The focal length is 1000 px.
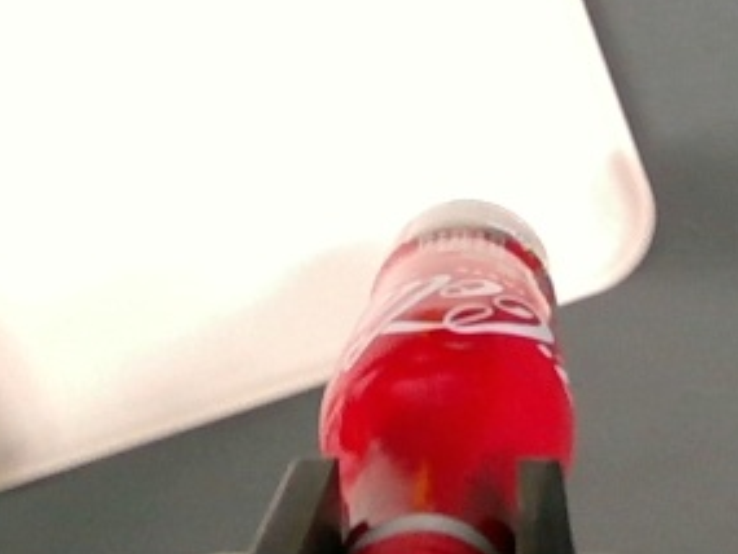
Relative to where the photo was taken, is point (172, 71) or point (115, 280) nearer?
point (172, 71)

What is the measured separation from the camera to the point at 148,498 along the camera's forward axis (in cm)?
46.6

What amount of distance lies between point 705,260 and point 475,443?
253 mm

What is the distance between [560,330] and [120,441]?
0.198 metres

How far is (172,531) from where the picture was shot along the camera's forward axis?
1.543 ft

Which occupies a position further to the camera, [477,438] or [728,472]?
[728,472]

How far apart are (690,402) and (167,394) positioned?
0.222 metres

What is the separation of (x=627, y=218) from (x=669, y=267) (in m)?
0.028

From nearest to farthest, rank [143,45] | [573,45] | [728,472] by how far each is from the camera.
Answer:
[573,45] → [143,45] → [728,472]

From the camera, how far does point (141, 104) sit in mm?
402

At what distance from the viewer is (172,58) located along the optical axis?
394mm

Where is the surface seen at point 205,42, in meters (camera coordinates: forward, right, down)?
(0.390, -0.063, -0.092)

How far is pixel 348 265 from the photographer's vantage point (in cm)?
41.3

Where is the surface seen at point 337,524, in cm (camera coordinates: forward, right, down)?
(15.0, -0.4, 3.5)

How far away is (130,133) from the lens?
407 mm

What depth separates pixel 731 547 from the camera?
17.17 inches

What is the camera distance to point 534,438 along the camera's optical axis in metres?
0.180

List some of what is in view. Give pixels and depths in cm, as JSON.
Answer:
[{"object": "bottle", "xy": [444, 394], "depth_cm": 17.8}]
